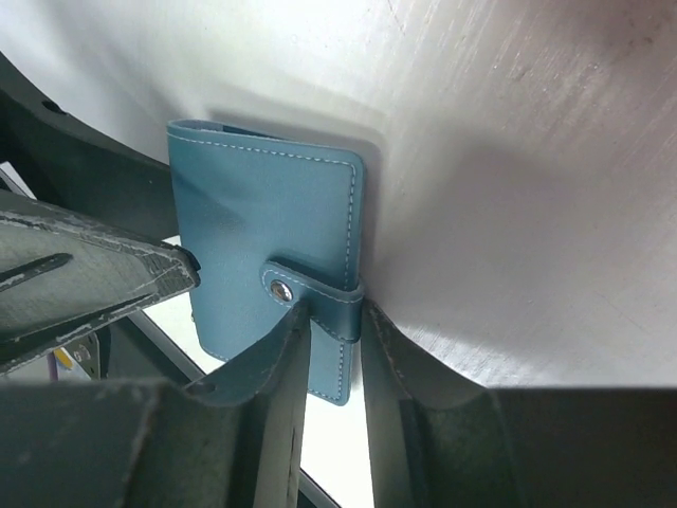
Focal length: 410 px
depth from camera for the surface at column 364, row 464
It's about 18.7 cm away.

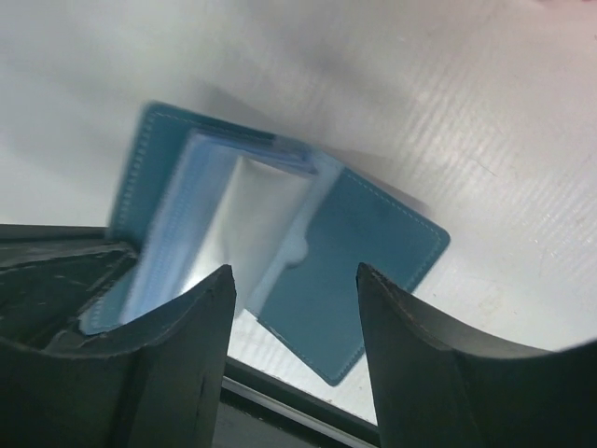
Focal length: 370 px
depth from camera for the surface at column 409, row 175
It's about 18.0 cm away.

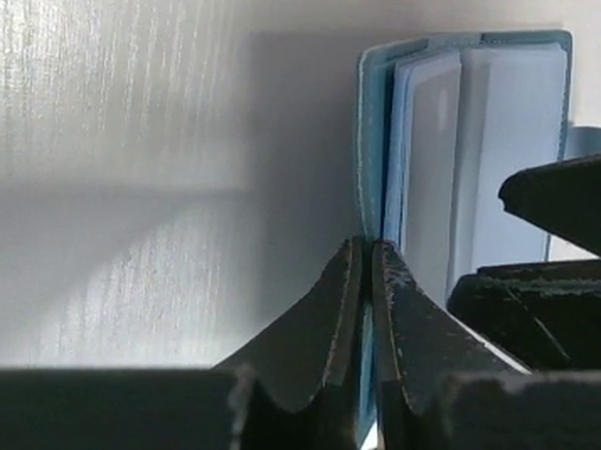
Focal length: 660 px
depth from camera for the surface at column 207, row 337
It's about 17.8 cm away.

